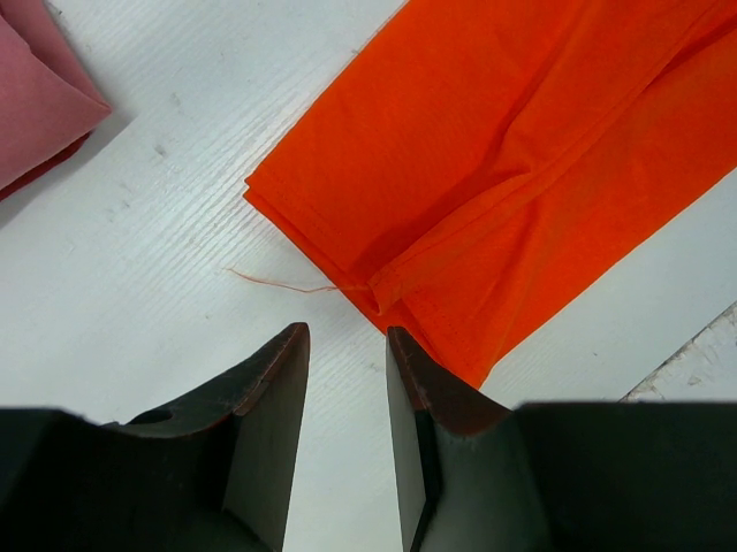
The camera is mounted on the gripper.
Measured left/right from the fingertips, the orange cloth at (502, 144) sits 85 millimetres to the right.
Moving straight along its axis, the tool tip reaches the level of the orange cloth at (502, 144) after 147 millimetres.
